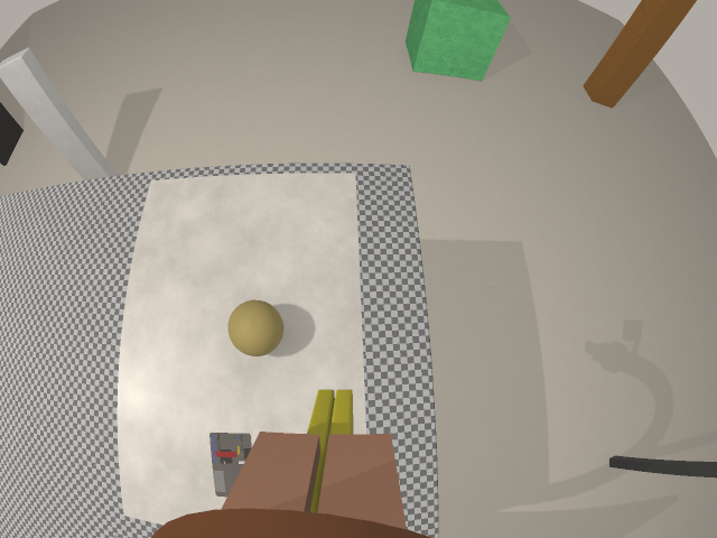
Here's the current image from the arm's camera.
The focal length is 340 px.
Need the closer of the point at <208, 114> and the card seen at <227, 458> to the camera.
Measured from the camera, the closer of the point at <208, 114> and the card seen at <227, 458> is the card seen at <227, 458>.
Need the closer of the point at <604, 330> and the ball seen at <255, 327> to the camera.
Measured from the camera, the closer of the point at <604, 330> and the ball seen at <255, 327> is the ball seen at <255, 327>.
Need the closer of the point at <287, 268> and the point at <671, 438> to the camera.
Measured from the camera, the closer of the point at <287, 268> and the point at <671, 438> is the point at <287, 268>.
Need the closer of the point at <519, 419> and the point at <40, 321> to the camera.
Measured from the camera, the closer of the point at <519, 419> and the point at <40, 321> is the point at <40, 321>.
